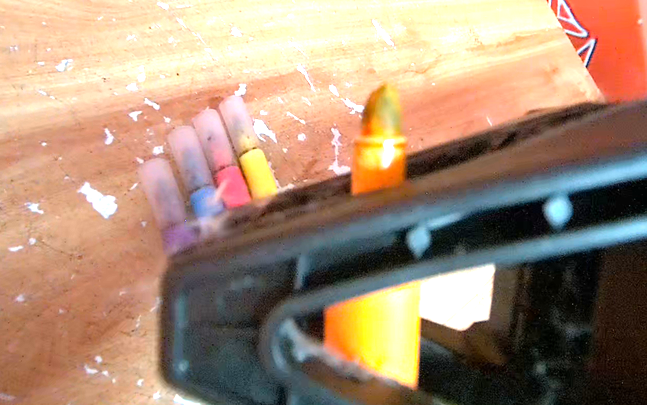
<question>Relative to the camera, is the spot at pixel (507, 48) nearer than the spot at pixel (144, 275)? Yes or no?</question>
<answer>No</answer>
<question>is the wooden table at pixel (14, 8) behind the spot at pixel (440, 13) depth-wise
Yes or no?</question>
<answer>No</answer>
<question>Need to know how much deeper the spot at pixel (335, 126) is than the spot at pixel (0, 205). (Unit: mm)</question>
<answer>87</answer>
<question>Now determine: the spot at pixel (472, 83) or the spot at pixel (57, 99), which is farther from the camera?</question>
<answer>spot at pixel (472, 83)</answer>
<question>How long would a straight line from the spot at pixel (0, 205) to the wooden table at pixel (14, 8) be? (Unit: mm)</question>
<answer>103</answer>
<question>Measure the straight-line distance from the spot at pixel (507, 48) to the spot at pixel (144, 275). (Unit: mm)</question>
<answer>435</answer>
